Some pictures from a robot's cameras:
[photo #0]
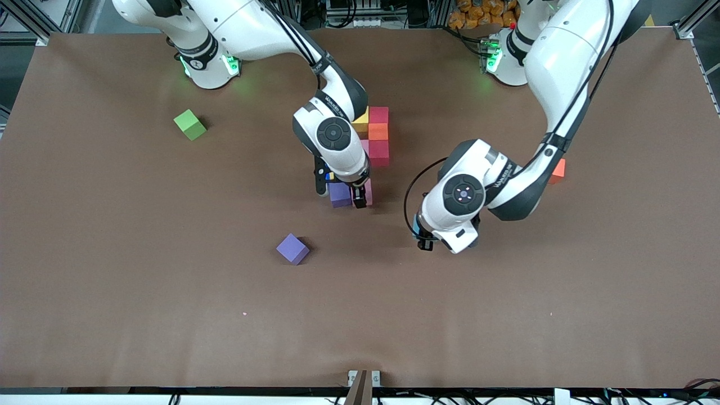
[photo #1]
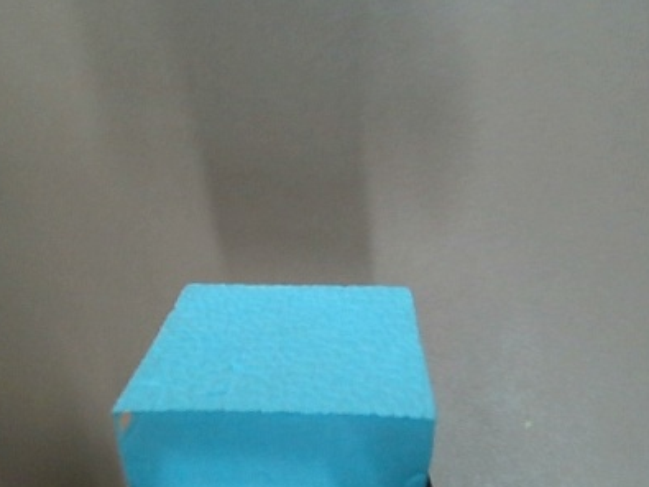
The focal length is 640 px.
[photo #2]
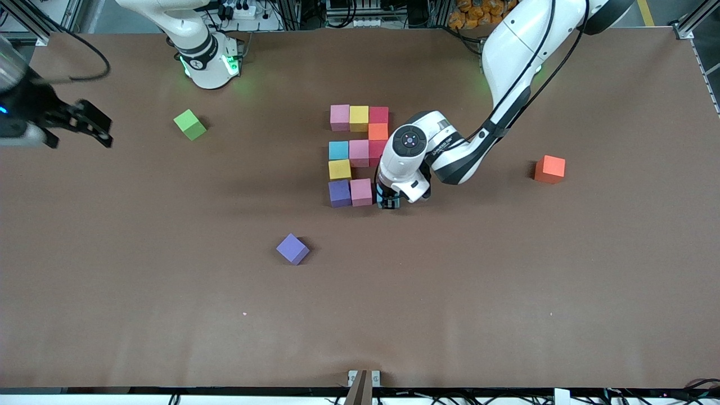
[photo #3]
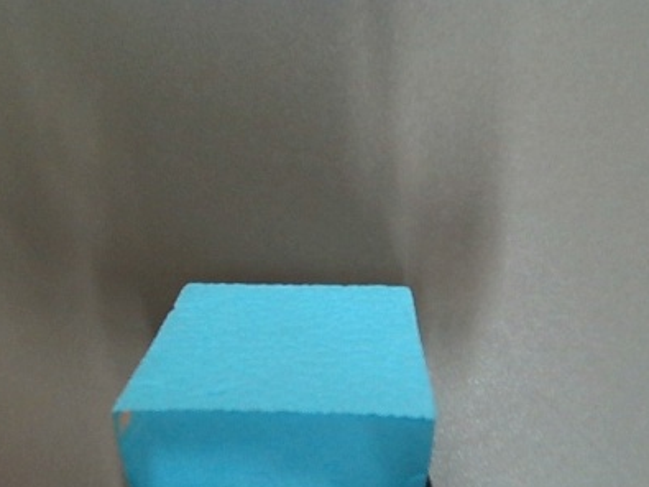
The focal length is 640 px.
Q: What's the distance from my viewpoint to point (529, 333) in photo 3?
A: That's 173 millimeters.
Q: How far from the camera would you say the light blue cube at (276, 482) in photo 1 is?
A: Somewhere near 117 millimeters.
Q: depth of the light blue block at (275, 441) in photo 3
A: Maybe 114 millimeters.
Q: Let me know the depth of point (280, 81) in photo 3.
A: It's 163 millimeters away.
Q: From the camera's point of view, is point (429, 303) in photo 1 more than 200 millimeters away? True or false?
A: True
